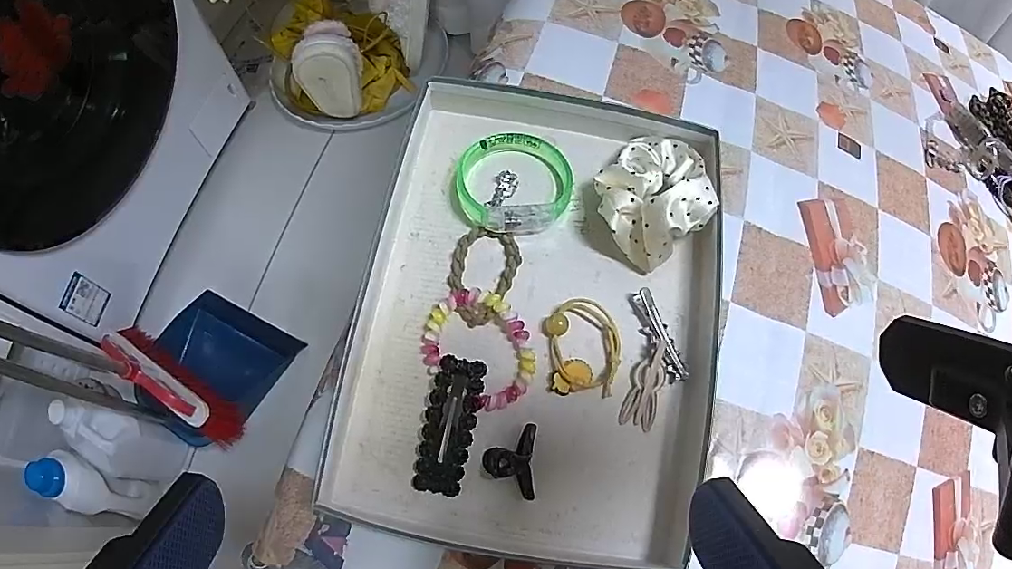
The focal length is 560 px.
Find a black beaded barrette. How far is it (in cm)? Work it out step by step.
Position in the image: (455, 400)
Opposite edges: (435, 492), (463, 359)
Size in pixels = sqrt((463 - 435)^2 + (492 - 359)^2) = 136 px
True size: about 8.0 cm
Depth = focal length * true size / size in pixels = 560 * 8.0 / 136 = 32.9 cm
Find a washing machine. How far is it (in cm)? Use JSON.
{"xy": [6, 122], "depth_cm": 52.0}
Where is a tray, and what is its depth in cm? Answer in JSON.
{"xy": [616, 490], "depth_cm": 31.4}
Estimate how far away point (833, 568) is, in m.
0.286
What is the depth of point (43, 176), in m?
0.622
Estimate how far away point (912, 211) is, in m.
0.361
